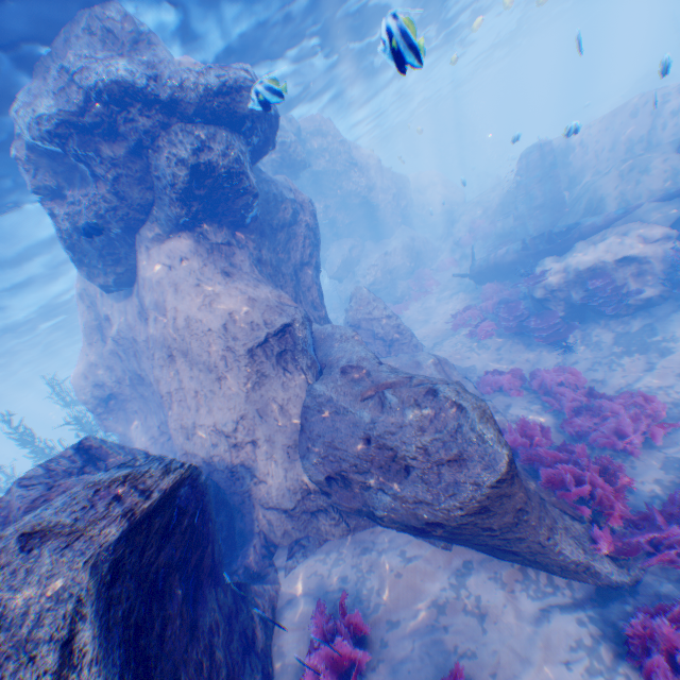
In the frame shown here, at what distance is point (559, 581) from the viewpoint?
16.7ft

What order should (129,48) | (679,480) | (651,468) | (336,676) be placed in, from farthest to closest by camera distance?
(129,48) > (651,468) > (679,480) > (336,676)

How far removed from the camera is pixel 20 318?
21078mm

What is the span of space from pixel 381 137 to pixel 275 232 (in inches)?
1598

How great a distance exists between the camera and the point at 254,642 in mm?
5070

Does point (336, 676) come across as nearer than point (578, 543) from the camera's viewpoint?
Yes

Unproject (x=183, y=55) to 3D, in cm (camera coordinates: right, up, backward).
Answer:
(-471, 854, -1021)

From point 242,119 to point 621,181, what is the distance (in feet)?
42.9

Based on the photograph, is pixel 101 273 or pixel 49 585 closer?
pixel 49 585

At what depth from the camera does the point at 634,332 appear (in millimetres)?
10422

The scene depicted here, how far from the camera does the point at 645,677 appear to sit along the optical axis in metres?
3.76

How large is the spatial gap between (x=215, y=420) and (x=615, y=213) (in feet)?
48.4

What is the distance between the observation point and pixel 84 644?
2.69 metres

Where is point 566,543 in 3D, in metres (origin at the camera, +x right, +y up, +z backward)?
(3.41, -3.06, -5.11)

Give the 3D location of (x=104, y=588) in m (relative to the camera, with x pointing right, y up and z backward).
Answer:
(-2.12, -2.24, -3.06)

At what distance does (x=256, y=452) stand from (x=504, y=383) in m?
8.01

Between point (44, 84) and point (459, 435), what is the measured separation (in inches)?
419

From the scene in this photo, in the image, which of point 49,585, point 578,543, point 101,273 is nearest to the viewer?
point 49,585

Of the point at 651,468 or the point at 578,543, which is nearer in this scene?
the point at 578,543

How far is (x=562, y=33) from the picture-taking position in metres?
66.2

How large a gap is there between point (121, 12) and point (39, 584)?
1062 cm

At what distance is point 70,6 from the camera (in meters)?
7.07

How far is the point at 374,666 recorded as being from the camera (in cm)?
455
